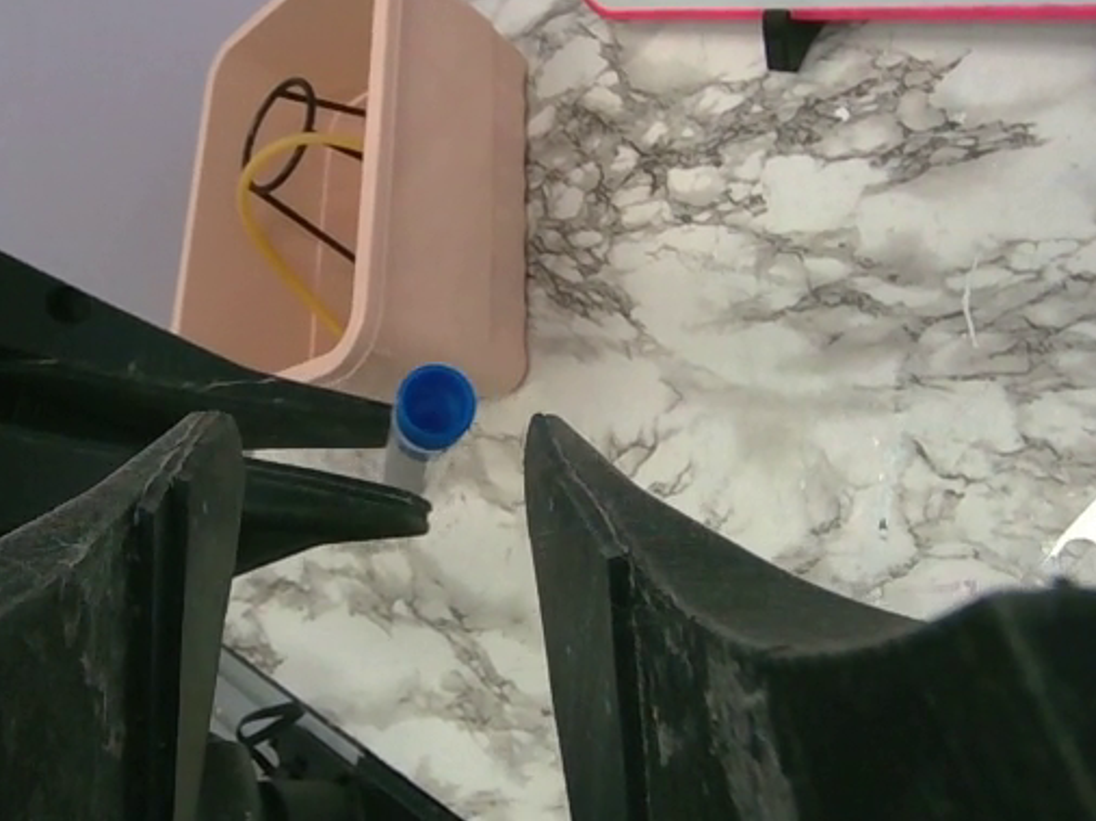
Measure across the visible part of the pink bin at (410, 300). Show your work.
Actual size: about 23.0 cm
Edges: (198, 158), (523, 158)
Apparent size = 523 - 198 = 325 px
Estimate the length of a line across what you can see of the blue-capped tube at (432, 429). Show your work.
Actual size: about 1.2 cm
Edges: (393, 422), (463, 435)
Apparent size = sqrt((463 - 393)^2 + (435 - 422)^2) = 71 px
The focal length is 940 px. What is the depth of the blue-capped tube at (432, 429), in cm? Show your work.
Depth = focal length * actual size / apparent size = 940 * 1.2 / 71 = 15.9 cm
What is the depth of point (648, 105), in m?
0.551
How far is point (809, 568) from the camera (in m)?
0.406
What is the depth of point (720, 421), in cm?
45.9
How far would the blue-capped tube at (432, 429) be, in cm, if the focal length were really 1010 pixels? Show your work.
Depth = focal length * actual size / apparent size = 1010 * 1.2 / 71 = 17.1 cm
